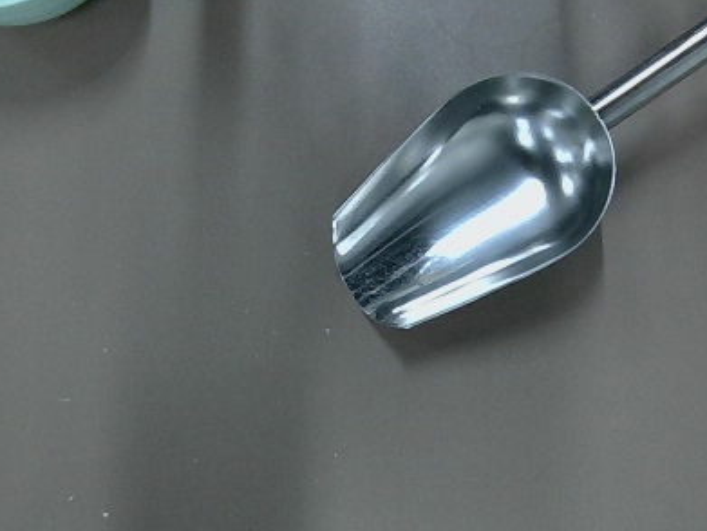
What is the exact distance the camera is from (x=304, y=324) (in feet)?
1.420

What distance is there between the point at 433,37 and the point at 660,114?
0.426 ft

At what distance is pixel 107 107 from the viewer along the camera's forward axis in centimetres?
46.9

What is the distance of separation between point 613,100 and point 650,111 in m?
0.055

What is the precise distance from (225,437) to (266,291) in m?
0.078

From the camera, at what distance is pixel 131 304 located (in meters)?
0.443

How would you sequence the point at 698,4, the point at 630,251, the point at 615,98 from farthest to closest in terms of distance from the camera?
the point at 698,4 → the point at 630,251 → the point at 615,98

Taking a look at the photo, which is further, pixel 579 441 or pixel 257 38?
pixel 257 38

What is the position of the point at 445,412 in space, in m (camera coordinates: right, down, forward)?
(0.046, 0.074, 0.416)

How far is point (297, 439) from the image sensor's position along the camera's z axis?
0.420 meters

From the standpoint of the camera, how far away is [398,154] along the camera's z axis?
1.371 ft

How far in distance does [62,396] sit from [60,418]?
1.1 centimetres

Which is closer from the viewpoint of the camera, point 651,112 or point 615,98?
point 615,98

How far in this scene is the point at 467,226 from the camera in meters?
0.410

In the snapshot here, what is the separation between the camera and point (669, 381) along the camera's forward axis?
410 mm

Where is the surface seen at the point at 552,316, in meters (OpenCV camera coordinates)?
(0.102, 0.026, 0.422)

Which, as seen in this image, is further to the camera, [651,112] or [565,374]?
[651,112]

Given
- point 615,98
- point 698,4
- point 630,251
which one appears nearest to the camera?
point 615,98

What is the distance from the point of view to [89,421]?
1.414ft

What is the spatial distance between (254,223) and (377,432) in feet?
0.419

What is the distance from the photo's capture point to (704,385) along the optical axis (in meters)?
0.408

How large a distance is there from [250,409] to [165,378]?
47mm

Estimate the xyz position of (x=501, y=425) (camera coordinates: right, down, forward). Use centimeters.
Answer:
(7.4, 8.0, 41.3)
